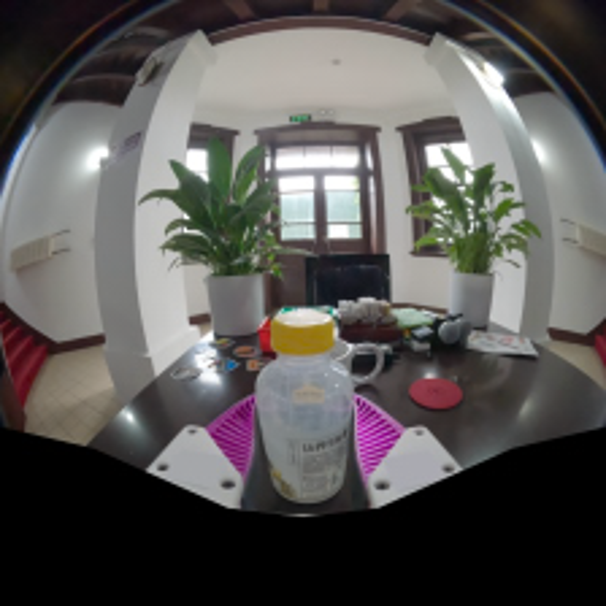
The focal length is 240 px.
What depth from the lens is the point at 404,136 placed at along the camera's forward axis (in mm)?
2755

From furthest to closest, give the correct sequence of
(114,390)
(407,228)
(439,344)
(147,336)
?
(407,228)
(114,390)
(147,336)
(439,344)

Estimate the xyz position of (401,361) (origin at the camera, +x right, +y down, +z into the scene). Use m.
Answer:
(0.192, 0.116, 0.428)

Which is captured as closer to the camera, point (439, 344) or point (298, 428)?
point (298, 428)

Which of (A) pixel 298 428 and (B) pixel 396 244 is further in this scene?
(B) pixel 396 244

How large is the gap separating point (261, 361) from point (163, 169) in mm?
1343

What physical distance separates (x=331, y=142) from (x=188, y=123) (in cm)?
288.1

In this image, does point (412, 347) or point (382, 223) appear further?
point (382, 223)

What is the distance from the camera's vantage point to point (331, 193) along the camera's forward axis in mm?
3580

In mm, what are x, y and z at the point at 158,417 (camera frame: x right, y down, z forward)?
(-208, 166, 259)

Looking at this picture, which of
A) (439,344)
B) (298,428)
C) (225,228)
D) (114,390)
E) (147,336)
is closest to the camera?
(298,428)

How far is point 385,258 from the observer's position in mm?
1129

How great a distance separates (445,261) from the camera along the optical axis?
2997 millimetres

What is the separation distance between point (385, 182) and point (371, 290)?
2861 millimetres

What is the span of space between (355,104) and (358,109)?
0.161 metres

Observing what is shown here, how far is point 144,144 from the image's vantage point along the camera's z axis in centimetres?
83.5

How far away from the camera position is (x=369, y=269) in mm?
1029

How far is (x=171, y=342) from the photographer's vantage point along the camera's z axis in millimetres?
1273

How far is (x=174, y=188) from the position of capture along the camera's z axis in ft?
3.977

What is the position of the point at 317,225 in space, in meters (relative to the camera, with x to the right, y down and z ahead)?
(0.230, -1.241, 3.719)

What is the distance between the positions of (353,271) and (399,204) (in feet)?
9.095

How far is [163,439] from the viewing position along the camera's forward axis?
0.219 metres

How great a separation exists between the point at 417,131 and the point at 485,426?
3.964m
